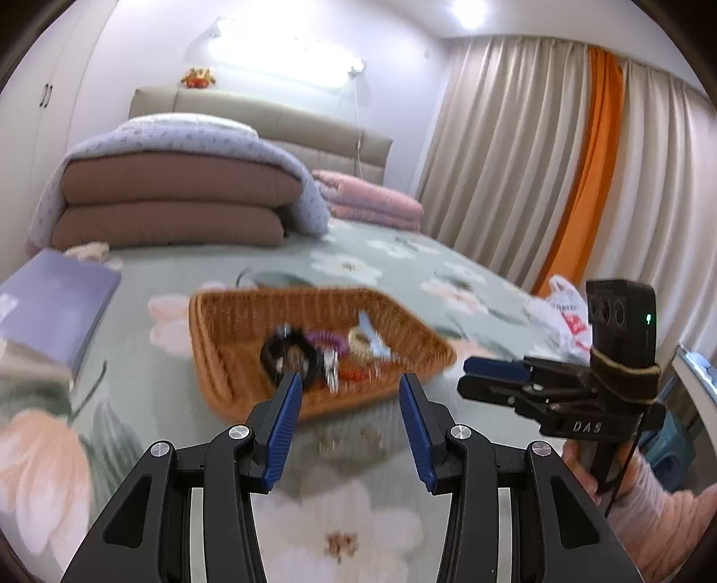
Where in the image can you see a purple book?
(49, 296)

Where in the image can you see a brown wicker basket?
(215, 341)

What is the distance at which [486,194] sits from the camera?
173.6cm

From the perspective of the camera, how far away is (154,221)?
0.470 metres

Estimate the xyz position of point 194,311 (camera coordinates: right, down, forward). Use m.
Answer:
(-0.163, 0.004, 0.252)

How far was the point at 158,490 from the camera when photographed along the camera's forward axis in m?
0.045

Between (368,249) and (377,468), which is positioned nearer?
(377,468)

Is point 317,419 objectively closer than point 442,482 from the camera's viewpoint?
No

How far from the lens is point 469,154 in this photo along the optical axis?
1768 mm

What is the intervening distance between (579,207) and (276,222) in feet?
5.640

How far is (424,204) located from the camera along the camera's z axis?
226.4 centimetres

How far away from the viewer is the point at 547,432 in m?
0.123

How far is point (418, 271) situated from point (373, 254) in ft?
0.508

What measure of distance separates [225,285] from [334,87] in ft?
6.377

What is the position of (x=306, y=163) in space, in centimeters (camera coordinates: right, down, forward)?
(-30.8, -94.8, 164.4)

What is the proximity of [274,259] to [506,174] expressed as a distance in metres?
1.780

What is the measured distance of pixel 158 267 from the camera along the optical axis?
0.429 meters

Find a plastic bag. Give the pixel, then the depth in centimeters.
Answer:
(565,309), 74.9 centimeters

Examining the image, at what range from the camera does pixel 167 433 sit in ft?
0.610

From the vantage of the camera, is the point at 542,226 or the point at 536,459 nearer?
the point at 536,459
